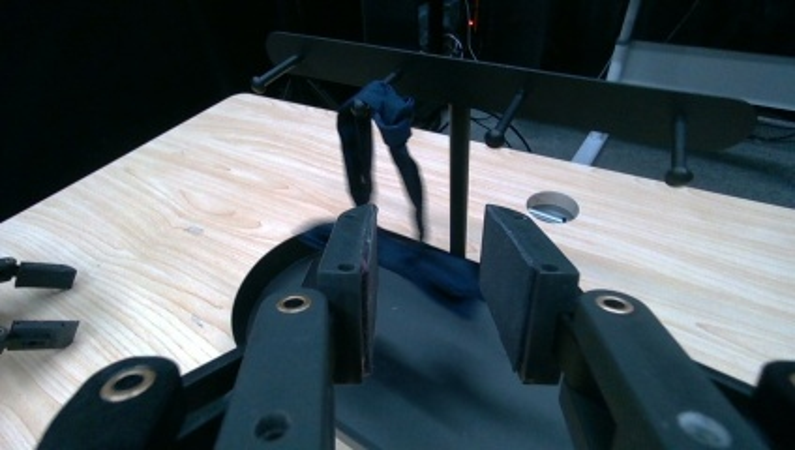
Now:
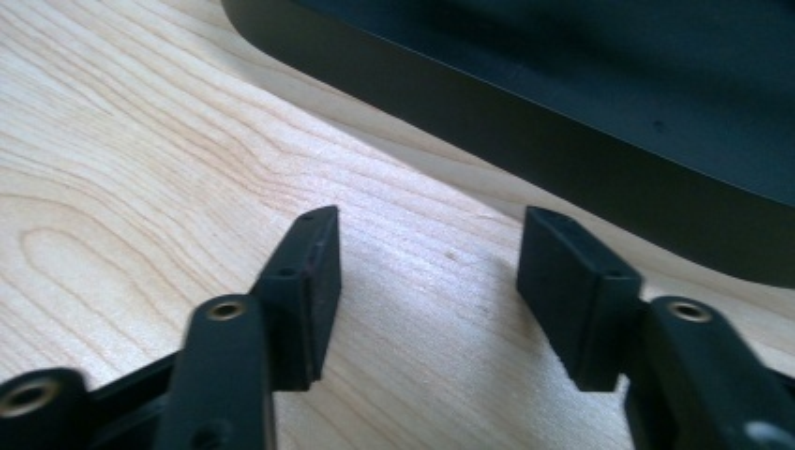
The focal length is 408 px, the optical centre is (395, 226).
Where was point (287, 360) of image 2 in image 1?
on the gripper
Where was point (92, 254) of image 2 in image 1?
out of view
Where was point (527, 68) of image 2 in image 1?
[402, 394]
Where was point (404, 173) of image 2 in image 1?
out of view
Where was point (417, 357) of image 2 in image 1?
out of view
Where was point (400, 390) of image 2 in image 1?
out of view
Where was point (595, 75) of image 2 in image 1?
[438, 398]
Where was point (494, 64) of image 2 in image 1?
[385, 392]
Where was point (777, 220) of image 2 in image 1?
out of view
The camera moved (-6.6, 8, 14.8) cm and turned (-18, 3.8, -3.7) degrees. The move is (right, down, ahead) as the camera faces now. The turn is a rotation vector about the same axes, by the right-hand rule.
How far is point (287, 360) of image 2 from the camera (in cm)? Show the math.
Same point in image 1: it moves with the camera, so can't triangulate
Depth by eye ≈ 7.1 cm
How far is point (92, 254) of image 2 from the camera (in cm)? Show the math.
Same point in image 1: out of view, so can't triangulate
Depth by eye ≈ 11.3 cm
